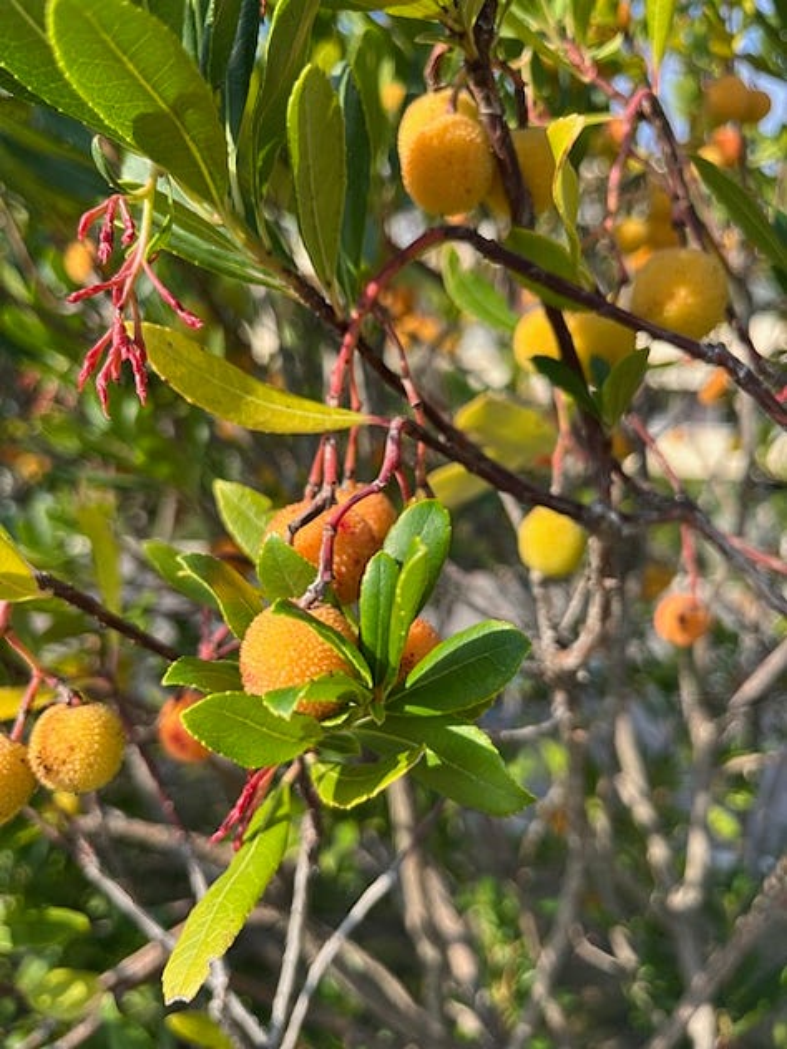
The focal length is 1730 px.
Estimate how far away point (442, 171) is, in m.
0.38
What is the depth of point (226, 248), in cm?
37.3
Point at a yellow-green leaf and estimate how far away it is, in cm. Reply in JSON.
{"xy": [236, 389], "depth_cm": 37.1}
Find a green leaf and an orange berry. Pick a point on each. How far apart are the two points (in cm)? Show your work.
Green leaf: at (317, 168), depth ≈ 35.7 cm
Orange berry: at (293, 654), depth ≈ 33.4 cm
Offset across the image ≈ 9.9 cm
Depth offset = 35.7 − 33.4 = 2.3 cm
Straight-line distance = √(offset across the image² + depth offset²) = √(9.9² + 2.3²) = 10.2 cm
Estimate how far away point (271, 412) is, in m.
0.37
